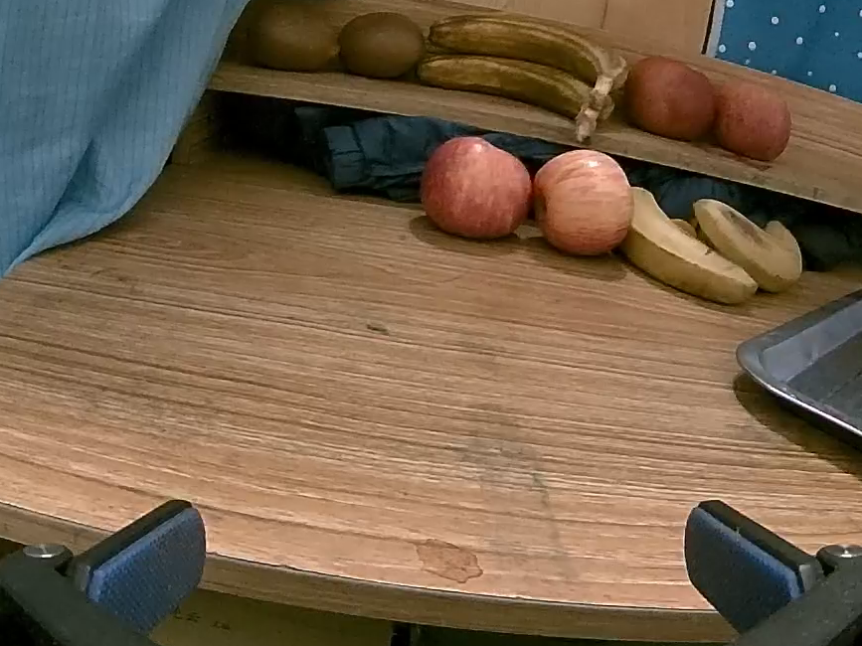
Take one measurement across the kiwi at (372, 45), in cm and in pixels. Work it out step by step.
True size ~ 6.0 cm
Edges: (339, 45), (424, 45)
Apparent size = 424 - 339 = 85 px
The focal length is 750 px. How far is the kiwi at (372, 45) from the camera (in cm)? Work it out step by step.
Distance from the camera = focal length * true size / apparent size = 750 * 6.0 / 85 = 52.9 cm
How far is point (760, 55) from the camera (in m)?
0.57
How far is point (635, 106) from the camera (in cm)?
51.9
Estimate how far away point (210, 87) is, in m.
0.46
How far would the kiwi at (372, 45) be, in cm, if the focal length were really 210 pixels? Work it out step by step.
Distance from the camera = focal length * true size / apparent size = 210 * 6.0 / 85 = 14.8 cm
